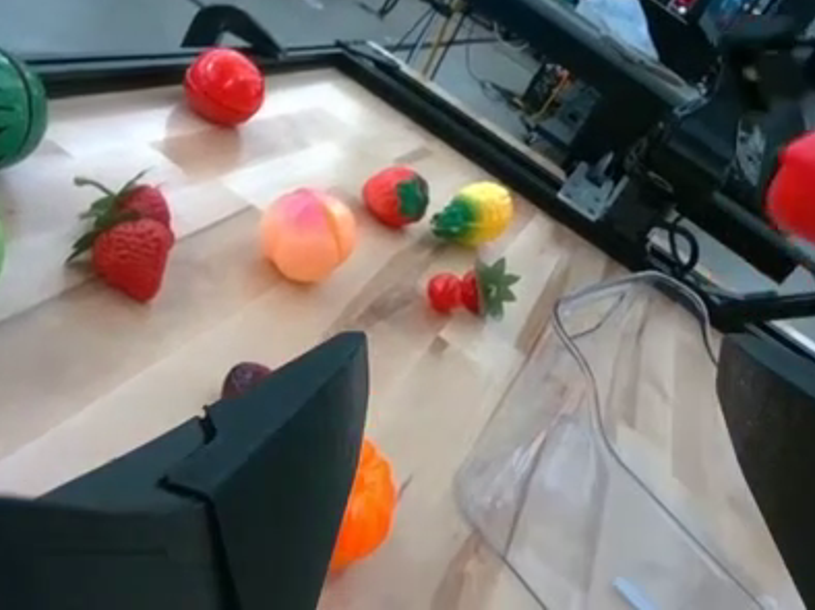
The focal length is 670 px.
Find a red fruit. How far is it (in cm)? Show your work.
Location: (133, 247)
Edges: (120, 289), (139, 219)
Size in the image = √((139 - 120)² + (289 - 219)²) = 73 px
Actual size ≈ 3.3 cm
Depth = focal length · actual size / size in the image = 670 · 3.3 / 73 = 30.3 cm
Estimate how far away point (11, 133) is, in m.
0.300
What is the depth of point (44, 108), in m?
0.317
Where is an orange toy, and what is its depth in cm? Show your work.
Location: (307, 224)
Edges: (274, 266), (338, 201)
Size in the image = √((338 - 274)² + (266 - 201)²) = 91 px
Actual size ≈ 5.0 cm
Depth = focal length · actual size / size in the image = 670 · 5.0 / 91 = 36.8 cm
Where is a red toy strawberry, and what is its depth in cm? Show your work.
Location: (394, 193)
Edges: (363, 196), (427, 196)
Size in the image = 427 - 363 = 64 px
Actual size ≈ 4.7 cm
Depth = focal length · actual size / size in the image = 670 · 4.7 / 64 = 49.2 cm
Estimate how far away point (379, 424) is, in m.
0.326
